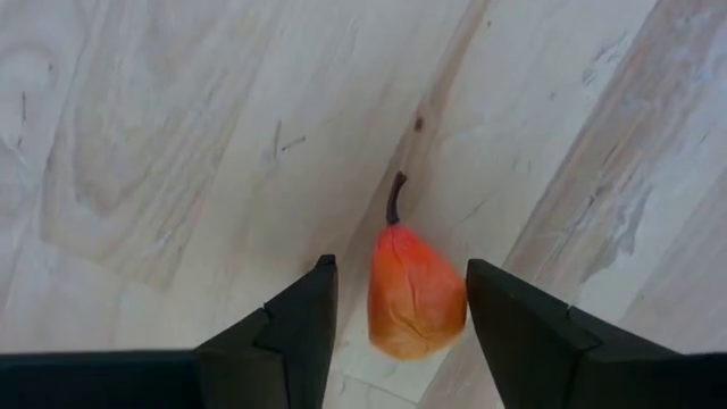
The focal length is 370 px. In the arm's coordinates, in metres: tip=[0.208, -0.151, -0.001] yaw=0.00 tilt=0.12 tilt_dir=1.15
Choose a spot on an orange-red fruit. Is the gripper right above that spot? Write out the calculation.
Orange-red fruit: at (417, 297)
Where the gripper would land: (400, 272)
Error right in the picture ≈ 0.004 m
Error up in the picture ≈ -0.004 m
Picture right, in the arm's axes = (cos(yaw), sin(yaw)) = (cos(0.00), sin(0.00)) = (1.000, 0.000)
Picture up, in the arm's axes = (-sin(yaw), cos(yaw)) = (0.000, 1.000)
Move = error right · picture right + error up · picture up = 0.004 · (1.000, 0.000) + (-0.004) · (0.000, 1.000) = (0.004, -0.004) m
Target = tip + move = (0.208, -0.151) + (0.004, -0.004) = (0.212, -0.155) m
Distance to move = √(0.004² + (-0.004)²) = 0.006 m
Lined up (within 0.02 m)? 0.006 < 0.02, so yes
